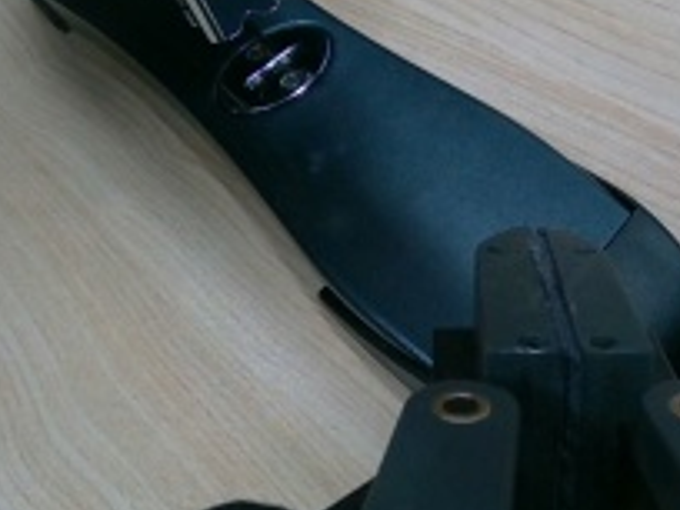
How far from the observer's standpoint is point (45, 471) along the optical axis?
14.6 cm

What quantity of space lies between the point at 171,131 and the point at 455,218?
87 millimetres

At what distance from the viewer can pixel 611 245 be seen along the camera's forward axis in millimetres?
114

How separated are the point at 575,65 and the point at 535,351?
0.348ft

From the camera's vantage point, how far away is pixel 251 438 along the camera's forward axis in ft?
0.444

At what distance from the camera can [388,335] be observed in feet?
0.407

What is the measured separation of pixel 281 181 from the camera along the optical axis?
0.147 metres

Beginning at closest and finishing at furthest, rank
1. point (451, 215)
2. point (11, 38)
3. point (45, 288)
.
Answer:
point (451, 215) → point (45, 288) → point (11, 38)

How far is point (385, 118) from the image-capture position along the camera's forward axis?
0.145 meters

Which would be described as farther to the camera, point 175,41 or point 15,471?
point 175,41

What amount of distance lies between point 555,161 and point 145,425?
9.0 cm

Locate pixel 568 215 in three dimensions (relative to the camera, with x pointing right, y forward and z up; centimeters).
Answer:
(3.9, 12.0, 0.7)

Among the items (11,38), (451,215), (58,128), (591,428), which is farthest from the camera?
(11,38)

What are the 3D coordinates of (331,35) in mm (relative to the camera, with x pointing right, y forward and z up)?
(-1, 161, 48)

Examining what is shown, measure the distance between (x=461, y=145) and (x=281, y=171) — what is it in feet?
0.120

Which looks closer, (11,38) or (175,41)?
(175,41)

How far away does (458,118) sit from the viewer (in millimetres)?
139

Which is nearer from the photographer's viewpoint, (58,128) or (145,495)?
(145,495)

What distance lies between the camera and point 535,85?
15.8 cm

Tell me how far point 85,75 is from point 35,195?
4.0cm

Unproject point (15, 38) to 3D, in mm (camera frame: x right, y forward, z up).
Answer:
(-92, 229, 63)

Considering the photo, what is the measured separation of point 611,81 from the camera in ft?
0.496
